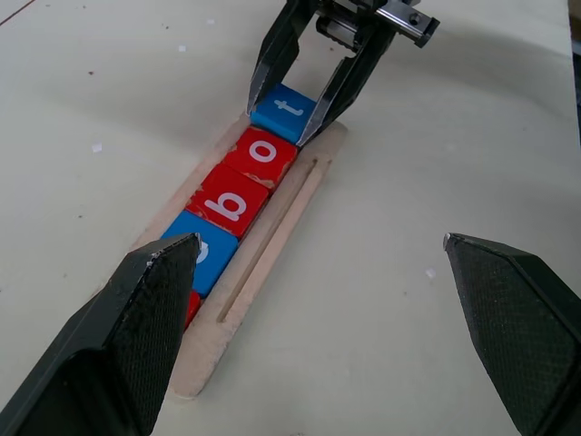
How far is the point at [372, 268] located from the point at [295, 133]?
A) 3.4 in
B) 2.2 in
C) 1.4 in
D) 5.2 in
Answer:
A) 3.4 in
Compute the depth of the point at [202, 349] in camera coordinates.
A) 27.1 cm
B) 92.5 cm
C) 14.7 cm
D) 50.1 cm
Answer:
C) 14.7 cm
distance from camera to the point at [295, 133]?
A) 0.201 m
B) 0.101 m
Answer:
A) 0.201 m
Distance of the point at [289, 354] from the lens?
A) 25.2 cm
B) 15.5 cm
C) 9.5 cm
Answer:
B) 15.5 cm
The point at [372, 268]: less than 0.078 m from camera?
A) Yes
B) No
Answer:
B) No
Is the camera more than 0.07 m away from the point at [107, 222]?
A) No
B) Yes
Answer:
B) Yes
